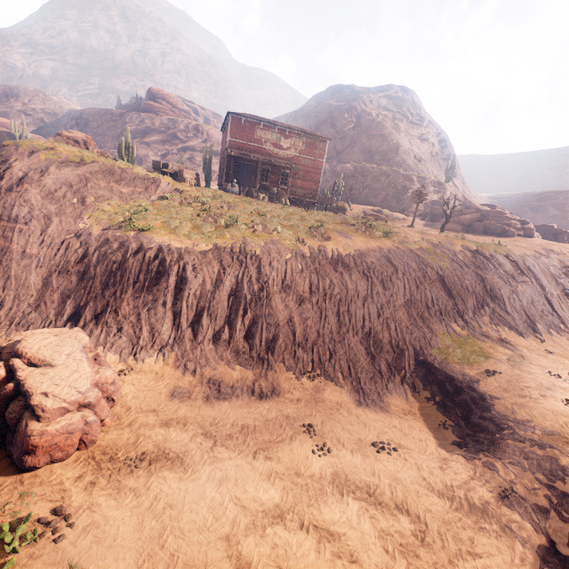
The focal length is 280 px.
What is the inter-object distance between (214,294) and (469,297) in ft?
47.2

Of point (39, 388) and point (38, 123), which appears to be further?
point (38, 123)

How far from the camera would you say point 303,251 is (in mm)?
15344

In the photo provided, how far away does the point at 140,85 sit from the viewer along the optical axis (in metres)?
77.8

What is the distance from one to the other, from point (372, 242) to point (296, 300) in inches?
293

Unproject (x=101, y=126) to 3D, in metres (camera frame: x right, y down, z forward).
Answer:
(-34.94, -30.18, 54.41)

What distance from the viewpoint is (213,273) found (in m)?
13.4

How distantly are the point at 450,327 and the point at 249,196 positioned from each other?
19.9 metres

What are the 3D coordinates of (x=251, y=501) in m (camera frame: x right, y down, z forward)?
(-0.83, 5.41, 7.09)

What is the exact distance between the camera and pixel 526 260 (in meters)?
21.2

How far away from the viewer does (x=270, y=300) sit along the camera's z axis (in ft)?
44.4

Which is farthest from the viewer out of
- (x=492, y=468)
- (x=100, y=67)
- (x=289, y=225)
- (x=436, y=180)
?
(x=100, y=67)

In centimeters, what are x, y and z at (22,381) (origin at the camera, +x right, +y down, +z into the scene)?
(-692, 257, 752)

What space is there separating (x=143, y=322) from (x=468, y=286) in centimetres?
1775

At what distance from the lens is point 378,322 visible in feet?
46.9

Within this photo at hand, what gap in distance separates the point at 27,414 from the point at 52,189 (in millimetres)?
12713

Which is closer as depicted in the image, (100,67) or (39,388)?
(39,388)

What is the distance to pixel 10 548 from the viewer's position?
521cm

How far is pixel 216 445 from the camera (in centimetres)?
851

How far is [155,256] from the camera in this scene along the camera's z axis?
43.8 feet

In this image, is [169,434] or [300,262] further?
[300,262]

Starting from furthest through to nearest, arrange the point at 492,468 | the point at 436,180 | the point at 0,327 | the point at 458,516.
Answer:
the point at 436,180, the point at 0,327, the point at 492,468, the point at 458,516

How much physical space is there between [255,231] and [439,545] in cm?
1396
